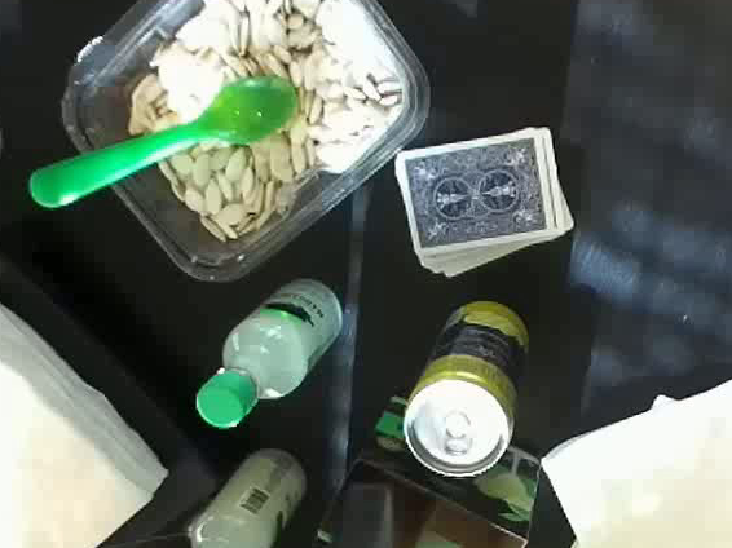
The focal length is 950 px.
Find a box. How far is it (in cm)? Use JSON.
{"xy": [458, 515], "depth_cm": 55.9}
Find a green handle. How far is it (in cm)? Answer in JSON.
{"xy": [61, 182], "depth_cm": 51.3}
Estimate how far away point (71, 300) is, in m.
0.635
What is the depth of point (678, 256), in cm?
59.6
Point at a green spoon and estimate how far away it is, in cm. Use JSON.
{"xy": [251, 111], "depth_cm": 52.6}
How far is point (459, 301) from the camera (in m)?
0.622
